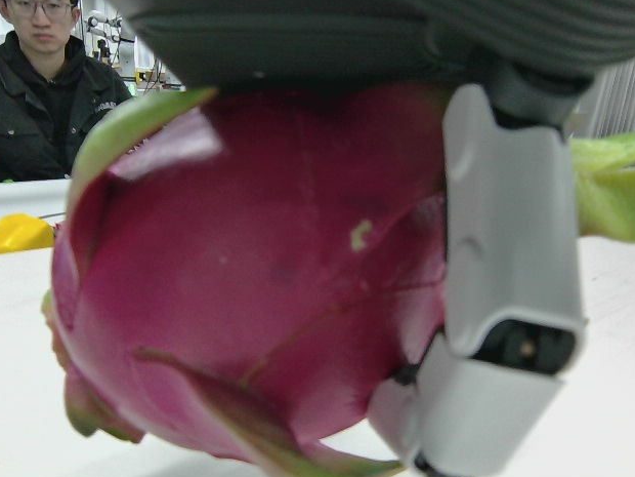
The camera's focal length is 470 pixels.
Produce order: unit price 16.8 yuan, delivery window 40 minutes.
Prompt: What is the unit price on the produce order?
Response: 16.8 yuan

Prompt: is the surface at (130, 157) closer than 20 cm to the camera
Response: Yes.

Prompt: What is the distance between the camera and the point seen at (257, 269)? Round it.
Response: 9 cm.

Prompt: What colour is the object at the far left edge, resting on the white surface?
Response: Yellow

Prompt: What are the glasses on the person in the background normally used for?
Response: Helping someone see clearly

Prompt: Give an estimate of the distance between the surface at (130, 157) and the point seen at (257, 269). Round it.
Response: 4 cm.

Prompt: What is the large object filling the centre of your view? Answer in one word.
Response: Dragonfruit

